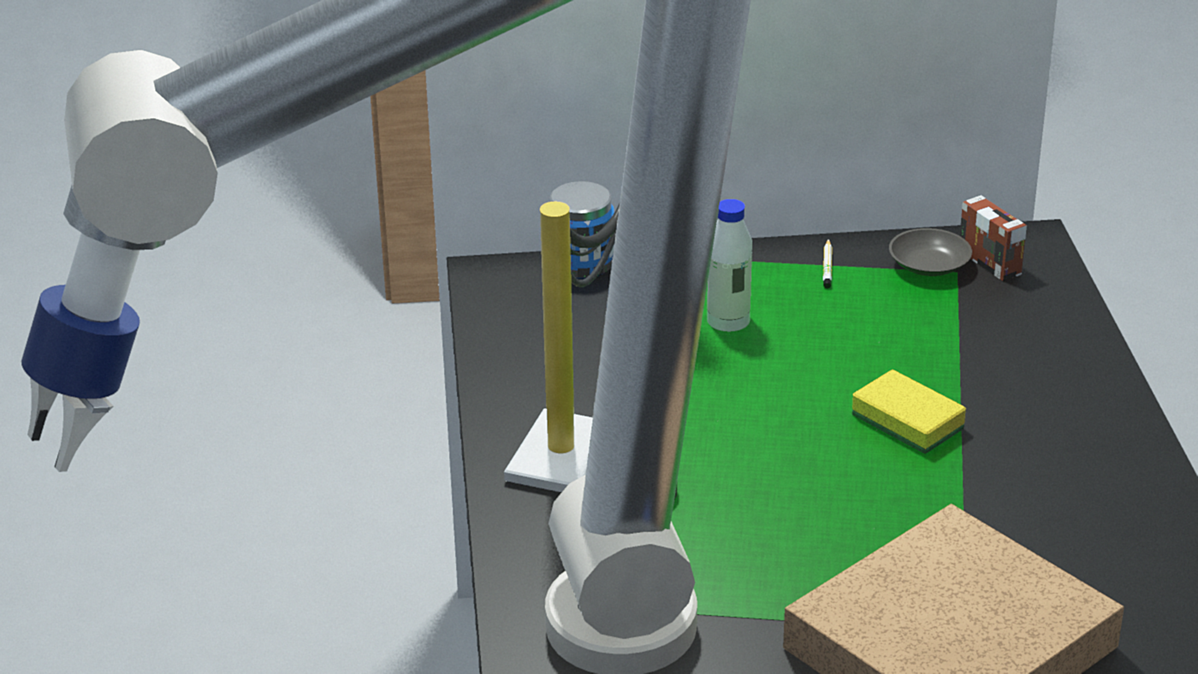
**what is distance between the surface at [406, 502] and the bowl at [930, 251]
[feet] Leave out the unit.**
3.3

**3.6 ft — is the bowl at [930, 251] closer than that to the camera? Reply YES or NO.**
NO

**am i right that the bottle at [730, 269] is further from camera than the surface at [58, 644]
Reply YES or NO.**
NO

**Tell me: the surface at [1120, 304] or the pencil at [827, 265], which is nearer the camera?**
pencil at [827, 265]

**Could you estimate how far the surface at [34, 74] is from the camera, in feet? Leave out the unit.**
14.9

